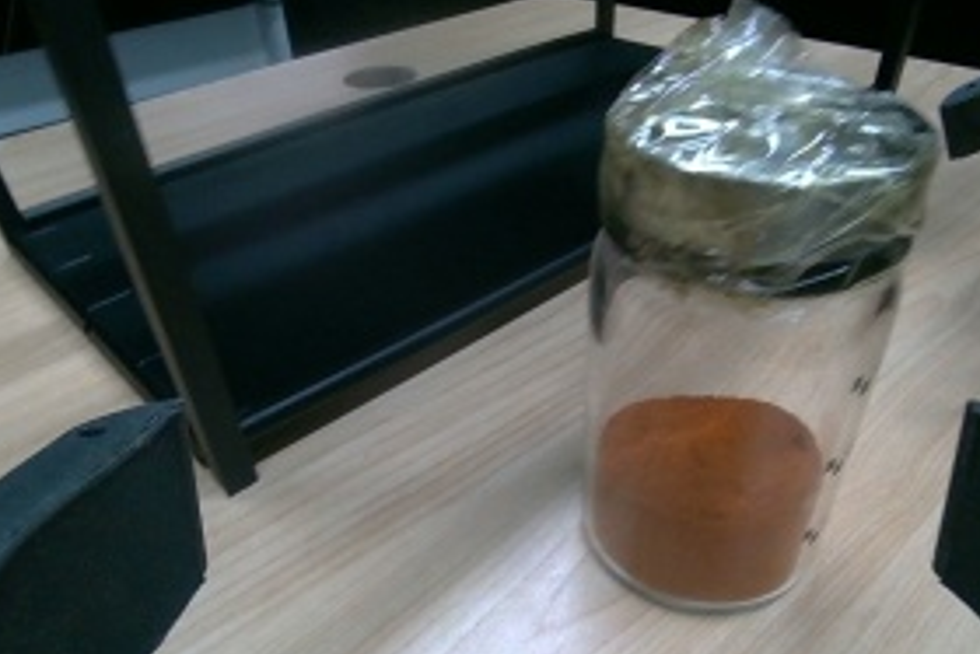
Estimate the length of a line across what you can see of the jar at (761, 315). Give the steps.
Physical span: about 7.1 cm
Endpoints: (591, 271), (885, 348)
Apparent span = sqrt((885 - 591)^2 + (348 - 271)^2) = 304 px
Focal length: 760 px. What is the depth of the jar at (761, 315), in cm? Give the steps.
Distance from the camera = focal length * physical span / apparent span = 760 * 7.1 / 304 = 17.8 cm
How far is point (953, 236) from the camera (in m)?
0.380
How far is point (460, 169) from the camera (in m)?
0.433
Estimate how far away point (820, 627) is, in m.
0.210
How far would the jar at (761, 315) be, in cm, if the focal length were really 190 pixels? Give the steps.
Distance from the camera = focal length * physical span / apparent span = 190 * 7.1 / 304 = 4.4 cm
